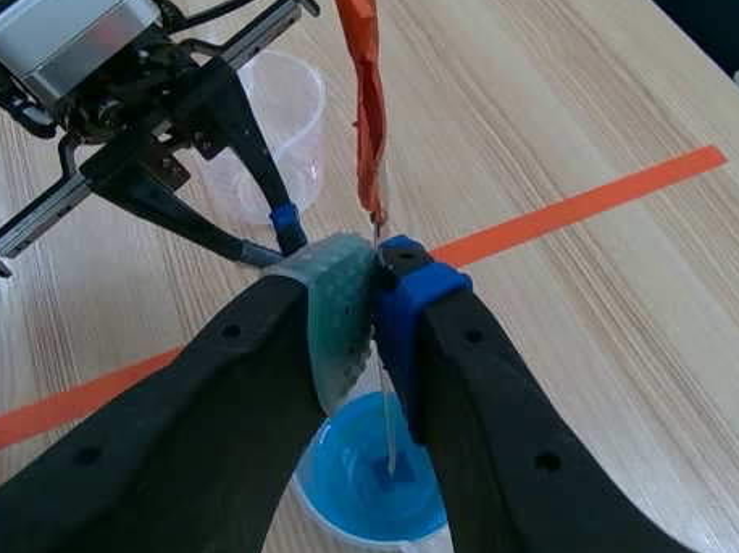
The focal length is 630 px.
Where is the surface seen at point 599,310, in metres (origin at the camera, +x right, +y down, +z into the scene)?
(0.149, 0.022, 0.400)

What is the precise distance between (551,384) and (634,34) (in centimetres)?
33.5

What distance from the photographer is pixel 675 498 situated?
34.2 cm

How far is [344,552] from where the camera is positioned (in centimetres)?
34.3

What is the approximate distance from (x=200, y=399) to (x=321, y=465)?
0.890 feet

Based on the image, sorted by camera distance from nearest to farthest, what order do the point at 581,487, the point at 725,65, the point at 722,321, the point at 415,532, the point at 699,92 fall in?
1. the point at 581,487
2. the point at 415,532
3. the point at 722,321
4. the point at 699,92
5. the point at 725,65

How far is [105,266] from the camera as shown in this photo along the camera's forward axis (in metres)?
0.43

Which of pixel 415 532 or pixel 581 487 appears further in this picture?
pixel 415 532

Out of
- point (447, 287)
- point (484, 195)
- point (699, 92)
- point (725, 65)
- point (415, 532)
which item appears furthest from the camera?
point (725, 65)

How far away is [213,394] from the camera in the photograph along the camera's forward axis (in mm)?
80

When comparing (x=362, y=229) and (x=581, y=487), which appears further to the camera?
(x=362, y=229)

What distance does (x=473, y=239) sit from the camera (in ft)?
1.41

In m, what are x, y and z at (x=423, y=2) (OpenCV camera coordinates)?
(0.048, -0.246, 0.553)

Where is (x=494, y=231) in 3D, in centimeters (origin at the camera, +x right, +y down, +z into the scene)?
(8.7, -3.1, 43.3)

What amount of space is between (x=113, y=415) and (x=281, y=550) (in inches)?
11.83

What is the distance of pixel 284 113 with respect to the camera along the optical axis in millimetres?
438

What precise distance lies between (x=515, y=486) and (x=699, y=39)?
0.74 m

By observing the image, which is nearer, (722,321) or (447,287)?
(447,287)

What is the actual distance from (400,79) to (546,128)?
0.407ft

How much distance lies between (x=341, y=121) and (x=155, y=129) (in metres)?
0.24

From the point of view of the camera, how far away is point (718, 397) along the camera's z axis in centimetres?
36.8

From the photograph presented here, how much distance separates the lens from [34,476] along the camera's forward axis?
0.218ft

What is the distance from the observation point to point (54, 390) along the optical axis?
39.5cm
